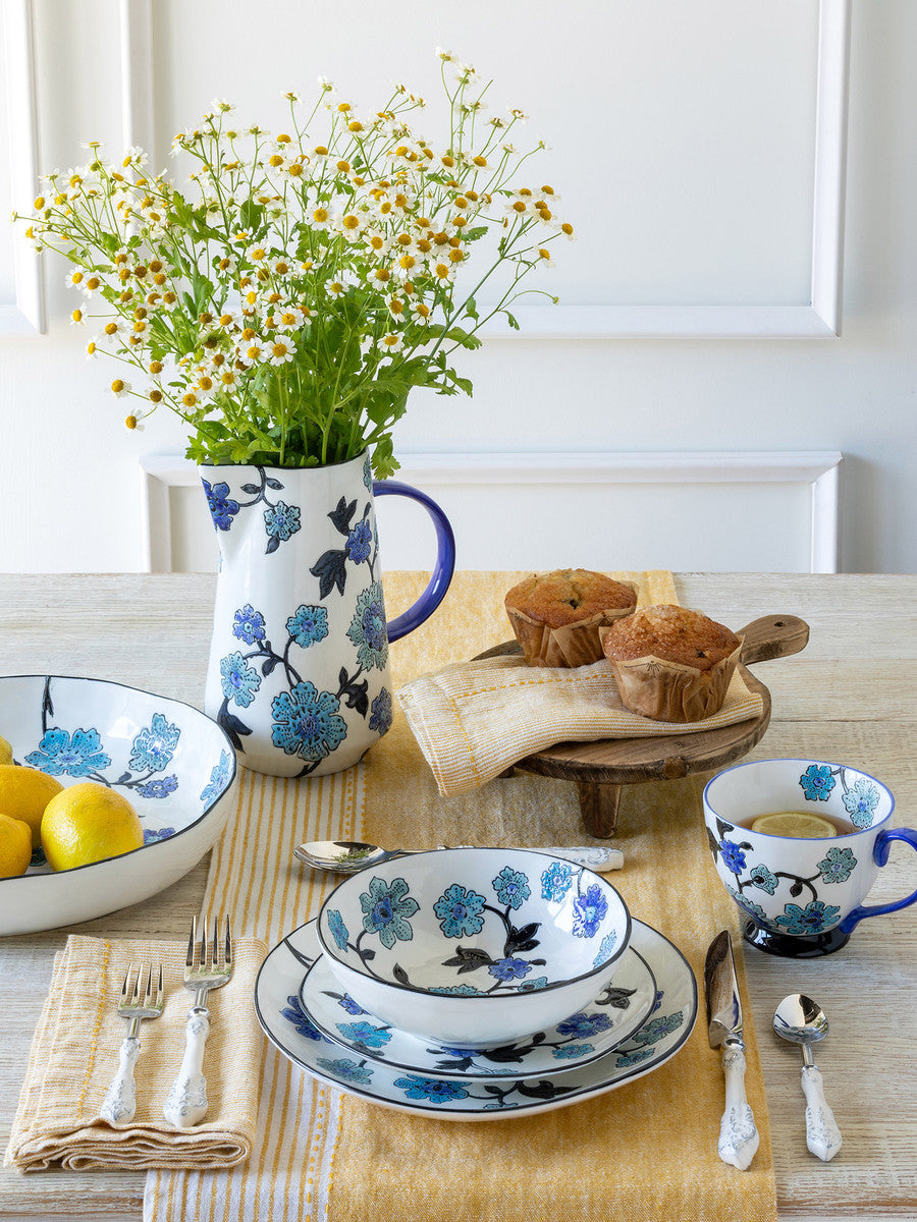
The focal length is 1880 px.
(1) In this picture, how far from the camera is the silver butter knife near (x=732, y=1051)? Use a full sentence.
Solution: The silver butter knife near (x=732, y=1051) sits 1.12 m from the camera.
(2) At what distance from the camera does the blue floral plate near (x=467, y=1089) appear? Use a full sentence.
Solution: Seen from the camera, the blue floral plate near (x=467, y=1089) lies at a depth of 1.08 m.
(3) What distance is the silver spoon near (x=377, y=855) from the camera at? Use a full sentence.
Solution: The silver spoon near (x=377, y=855) sits 1.34 m from the camera.
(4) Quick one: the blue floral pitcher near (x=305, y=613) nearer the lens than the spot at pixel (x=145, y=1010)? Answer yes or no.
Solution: No
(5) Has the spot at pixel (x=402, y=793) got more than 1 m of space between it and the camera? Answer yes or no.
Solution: Yes
